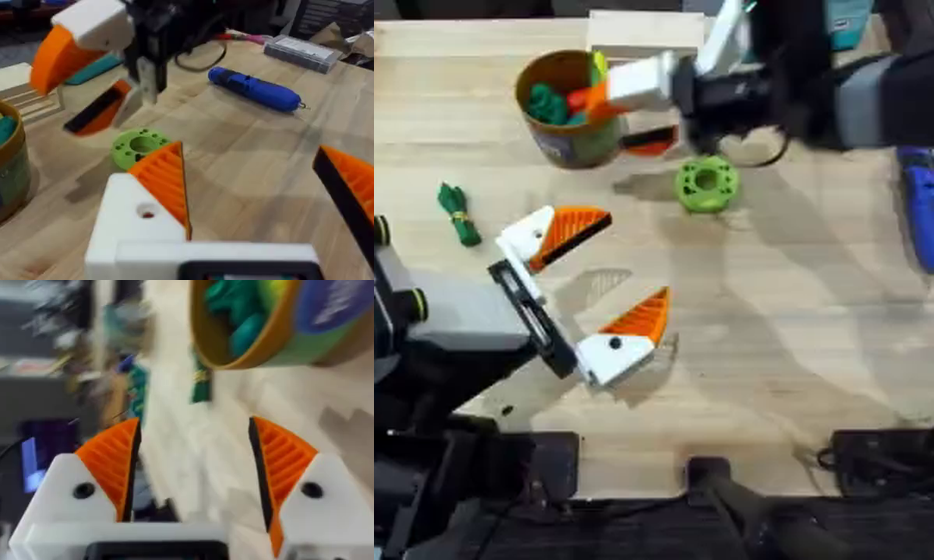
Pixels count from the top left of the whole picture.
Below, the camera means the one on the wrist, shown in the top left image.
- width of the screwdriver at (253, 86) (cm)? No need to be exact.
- Best guess: 4 centimetres.
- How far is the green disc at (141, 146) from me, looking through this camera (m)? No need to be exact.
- The depth is 0.44 metres.
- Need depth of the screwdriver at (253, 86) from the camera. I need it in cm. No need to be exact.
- I'd estimate 58 centimetres.
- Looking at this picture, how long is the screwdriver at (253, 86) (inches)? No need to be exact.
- Roughly 9 inches.
